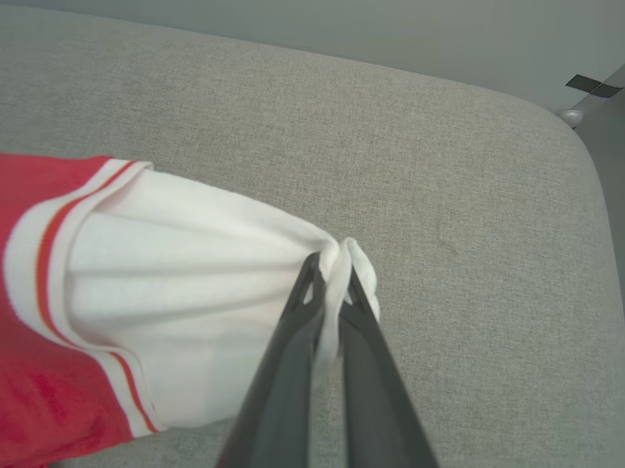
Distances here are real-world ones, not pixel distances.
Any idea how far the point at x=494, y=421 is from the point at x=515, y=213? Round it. Roughly 15cm in a straight line.
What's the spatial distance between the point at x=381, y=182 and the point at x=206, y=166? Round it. Somewhere around 13cm.
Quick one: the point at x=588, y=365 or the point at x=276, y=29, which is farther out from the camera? I'd go with the point at x=276, y=29.
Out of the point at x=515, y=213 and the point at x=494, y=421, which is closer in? The point at x=494, y=421 is nearer.
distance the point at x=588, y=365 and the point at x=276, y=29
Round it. It comes to 50cm.
